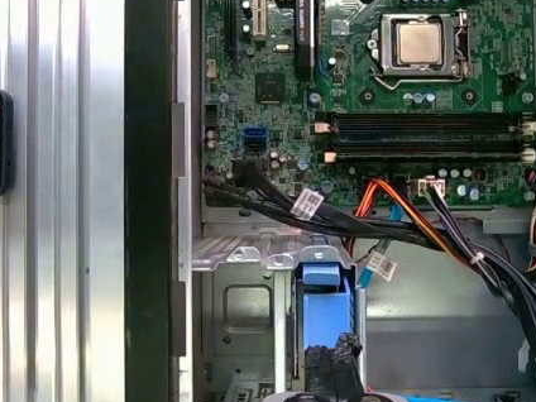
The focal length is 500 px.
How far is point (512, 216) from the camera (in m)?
0.37
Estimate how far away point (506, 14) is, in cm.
36.7
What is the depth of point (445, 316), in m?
0.38
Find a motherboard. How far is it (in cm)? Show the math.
Position in the image: (368, 32)
Opposite edges: (204, 42), (534, 42)
Apparent size = 534 - 204 = 330 px
Actual size ≈ 24.2 cm
Depth = focal length · actual size / apparent size = 500 · 24.2 / 330 = 36.7 cm
